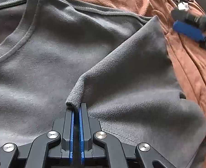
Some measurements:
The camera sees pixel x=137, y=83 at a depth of 162 mm.
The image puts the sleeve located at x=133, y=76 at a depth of 160 mm.
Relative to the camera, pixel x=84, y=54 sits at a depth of 155 mm.
